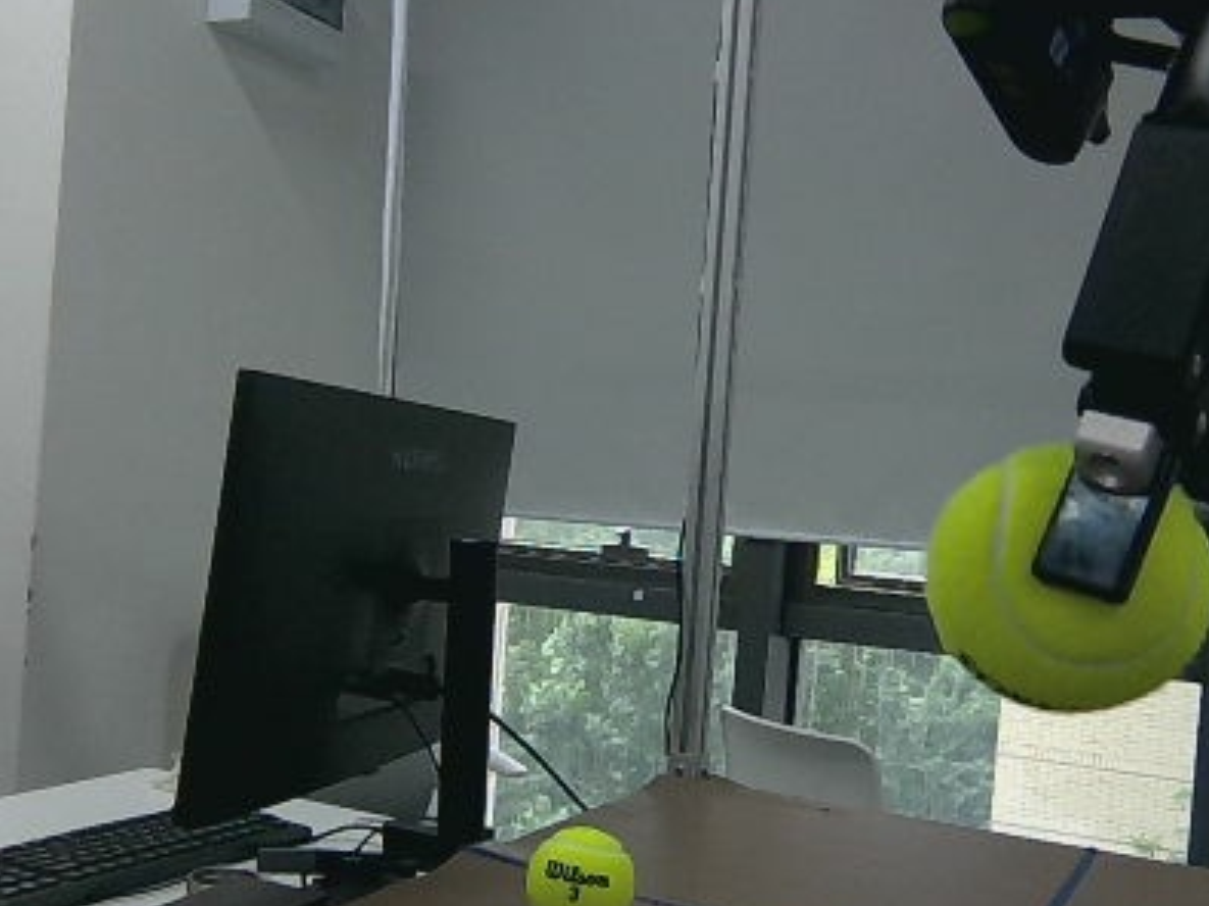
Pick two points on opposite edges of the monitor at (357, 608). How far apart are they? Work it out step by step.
Real size ~ 31.4 cm
Endpoints: (334, 786), (385, 397)
Size in pixels = sqrt((385 - 334)**2 + (786 - 397)**2) = 392 px
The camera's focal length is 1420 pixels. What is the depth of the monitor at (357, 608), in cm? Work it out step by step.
Depth = focal length * real size / size in pixels = 1420 * 31.4 / 392 = 113.7 cm
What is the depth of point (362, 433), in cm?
111.4
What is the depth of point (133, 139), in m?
2.36
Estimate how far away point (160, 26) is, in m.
2.40
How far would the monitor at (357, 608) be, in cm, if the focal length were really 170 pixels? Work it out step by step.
Depth = focal length * real size / size in pixels = 170 * 31.4 / 392 = 13.6 cm
